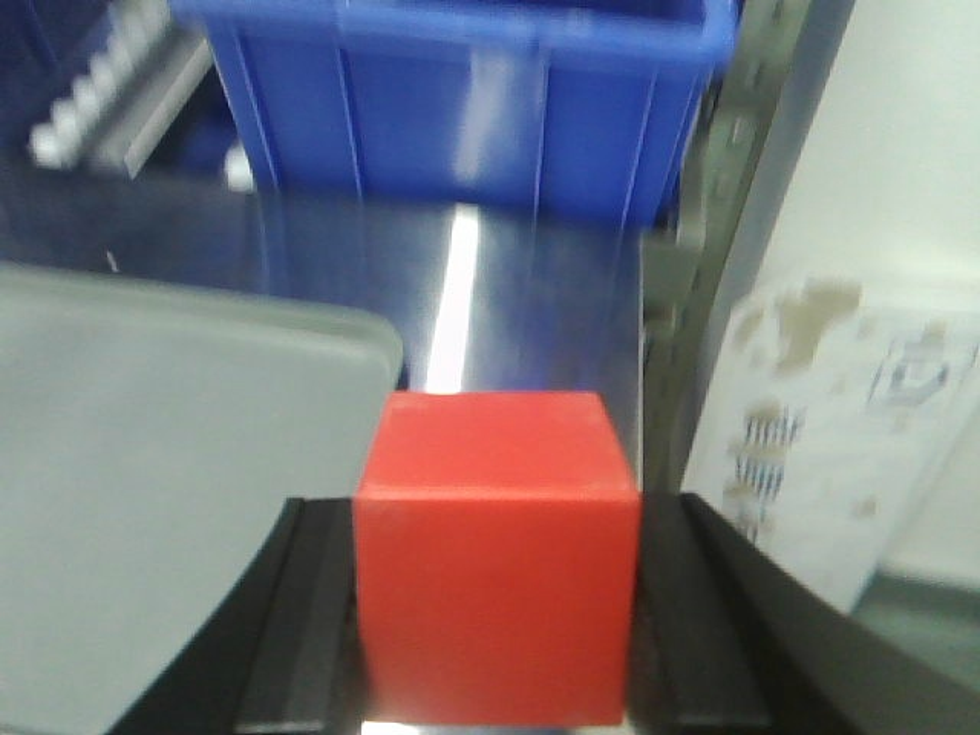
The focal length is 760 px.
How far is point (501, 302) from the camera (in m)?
0.49
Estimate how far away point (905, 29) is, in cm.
63.8
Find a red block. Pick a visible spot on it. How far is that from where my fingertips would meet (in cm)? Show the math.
Where the fingertips would meet: pixel (490, 531), depth ≈ 12.0 cm
Red block: pixel (495, 597), depth ≈ 8.6 cm
Ahead = object depth − fingertip depth = 8.6 − 12.0 = -3.4 cm
Right of the fingertips ≈ 0.0 cm
Down from the fingertips ≈ -0.1 cm
Distance = √(ahead² + right² + down²) = √((-3.4)² + 0.0² + (-0.1)²) = 3.4 cm
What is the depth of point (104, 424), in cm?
39.1
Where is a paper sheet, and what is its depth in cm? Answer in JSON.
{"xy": [833, 412], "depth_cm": 89.5}
